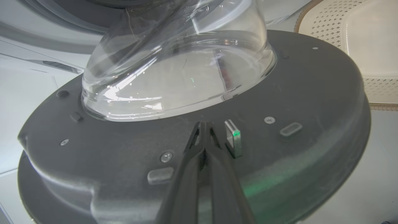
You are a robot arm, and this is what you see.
[INFO] the point at (366, 197) camera depth: 359 millimetres
[INFO] the point at (363, 195) to the point at (366, 197) dist: 6 millimetres
[INFO] distance the point at (366, 203) to the point at (342, 208): 56 millimetres
[INFO] the point at (347, 213) ↔ the point at (345, 201) distance: 29 millimetres
[INFO] depth reading for the point at (345, 201): 385 millimetres
[INFO] the point at (366, 203) depth from viewpoint: 359 millimetres
